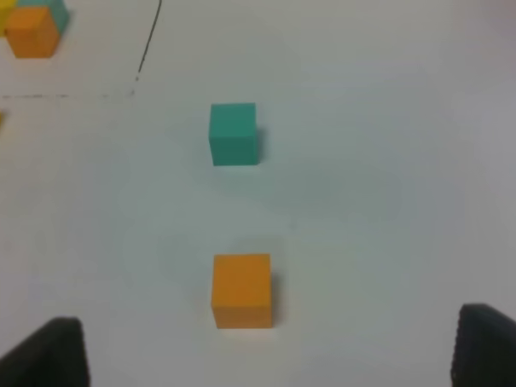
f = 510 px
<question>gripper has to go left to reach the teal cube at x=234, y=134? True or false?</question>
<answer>True</answer>
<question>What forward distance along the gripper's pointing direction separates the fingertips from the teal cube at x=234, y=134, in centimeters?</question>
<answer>About 33.3 cm</answer>
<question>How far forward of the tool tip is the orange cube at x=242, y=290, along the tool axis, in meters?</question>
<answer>About 0.202 m</answer>
